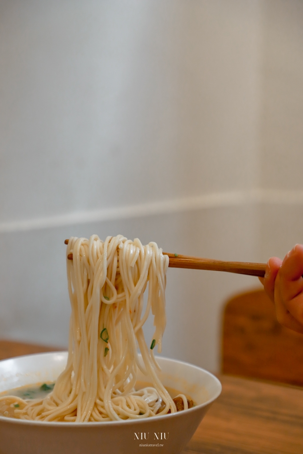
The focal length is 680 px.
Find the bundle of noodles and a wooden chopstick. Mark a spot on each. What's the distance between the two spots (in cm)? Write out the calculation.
Bundle of noodles: at (109, 334), depth ≈ 57.4 cm
Wooden chopstick: at (211, 264), depth ≈ 55.0 cm
Gap in the image plane ≈ 10.4 cm
Depth gap = 57.4 - 55.0 = 2.4 cm
Straight-line distance = √(gap in the image plane² + depth gap²) = √(10.4² + 2.4²) = 10.7 cm
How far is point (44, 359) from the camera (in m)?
0.603
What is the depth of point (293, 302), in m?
0.521
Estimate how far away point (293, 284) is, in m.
0.518
